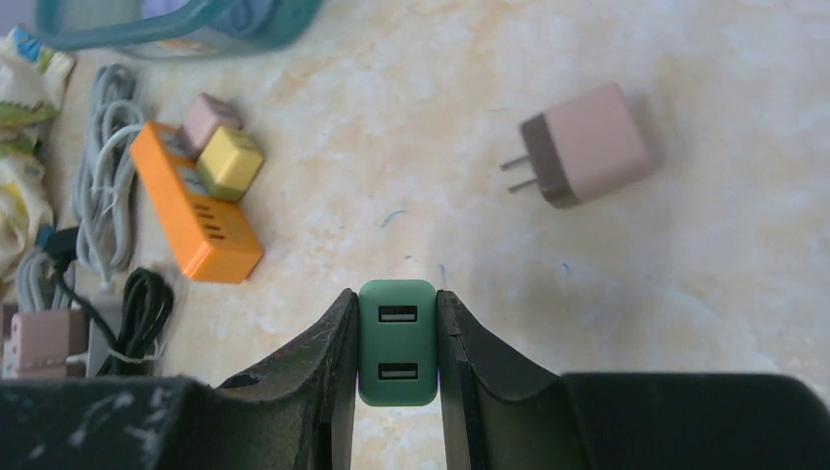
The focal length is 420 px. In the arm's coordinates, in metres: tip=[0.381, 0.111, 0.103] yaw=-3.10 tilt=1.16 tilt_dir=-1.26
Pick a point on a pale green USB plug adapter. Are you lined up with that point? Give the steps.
Pale green USB plug adapter: at (398, 348)
Going straight down, the gripper lands at: (404, 296)
Offset right in the image ~ 0.005 m
Offset up in the image ~ -0.017 m
Image right, in the arm's axes = (cos(yaw), sin(yaw)) = (cos(-3.10), sin(-3.10)) = (-0.999, -0.042)
Image up, in the arm's axes = (-sin(yaw), cos(yaw)) = (0.042, -0.999)
Move = offset right * image right + offset up * image up = 0.005 * (-0.999, -0.042) + (-0.017) * (0.042, -0.999) = (-0.006, 0.017) m
New position = tip + move = (0.381, 0.111) + (-0.006, 0.017) = (0.375, 0.128) m
Length of the move = sqrt((-0.006)**2 + 0.017**2) = 0.018 m
Lined up (within 0.02 m)? 0.018 < 0.02, so yes
